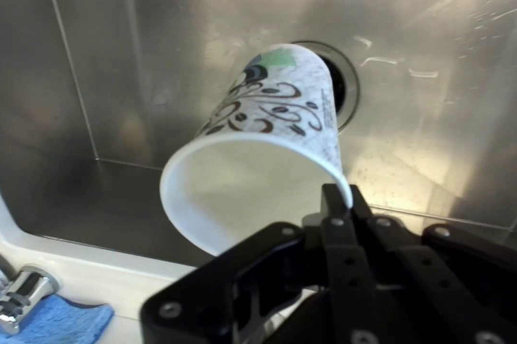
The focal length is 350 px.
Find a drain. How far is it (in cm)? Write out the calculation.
Position in the image: (341, 69)
Edge pixels: (317, 42), (353, 113)
Apparent size = √((353 - 317)² + (113 - 42)²) = 80 px
Real size ≈ 8.8 cm
Distance from the camera = focal length × real size / apparent size = 350 × 8.8 / 80 = 38.5 cm
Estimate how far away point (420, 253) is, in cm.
10.2
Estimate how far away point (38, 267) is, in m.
0.39
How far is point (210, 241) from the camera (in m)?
0.18
